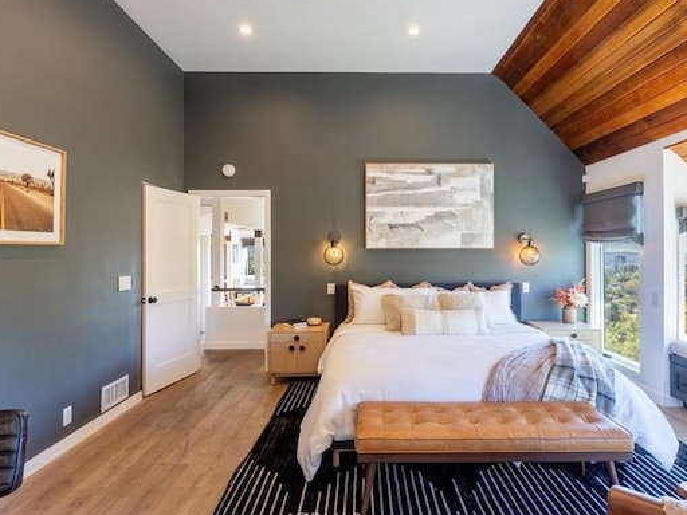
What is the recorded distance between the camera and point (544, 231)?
4.28 meters

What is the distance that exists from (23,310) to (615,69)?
487cm

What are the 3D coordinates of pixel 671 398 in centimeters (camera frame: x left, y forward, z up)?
(-307, 313, -132)

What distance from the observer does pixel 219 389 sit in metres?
3.95

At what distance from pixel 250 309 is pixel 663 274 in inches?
200

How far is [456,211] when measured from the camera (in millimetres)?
4275

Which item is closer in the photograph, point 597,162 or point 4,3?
point 4,3

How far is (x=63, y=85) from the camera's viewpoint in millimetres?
2867

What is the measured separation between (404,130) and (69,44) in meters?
3.18

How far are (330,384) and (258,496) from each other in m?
0.74

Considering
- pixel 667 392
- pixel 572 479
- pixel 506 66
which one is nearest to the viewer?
pixel 572 479

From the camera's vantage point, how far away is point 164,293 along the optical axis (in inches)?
158

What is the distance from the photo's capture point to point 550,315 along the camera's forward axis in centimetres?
427

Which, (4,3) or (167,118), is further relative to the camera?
(167,118)

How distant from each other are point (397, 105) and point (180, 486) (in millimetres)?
4181

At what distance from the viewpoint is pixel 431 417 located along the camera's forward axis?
211 centimetres

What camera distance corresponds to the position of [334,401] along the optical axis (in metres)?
2.35

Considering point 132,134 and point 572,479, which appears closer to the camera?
point 572,479

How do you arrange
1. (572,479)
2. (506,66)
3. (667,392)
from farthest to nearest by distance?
(506,66)
(667,392)
(572,479)

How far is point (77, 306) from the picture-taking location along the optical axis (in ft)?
9.86

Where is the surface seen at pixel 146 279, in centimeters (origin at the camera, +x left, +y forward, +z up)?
(193, 382, -21)

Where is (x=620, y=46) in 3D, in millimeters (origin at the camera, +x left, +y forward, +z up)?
(-2273, 2700, 1732)

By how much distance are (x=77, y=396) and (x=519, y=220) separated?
15.3 ft
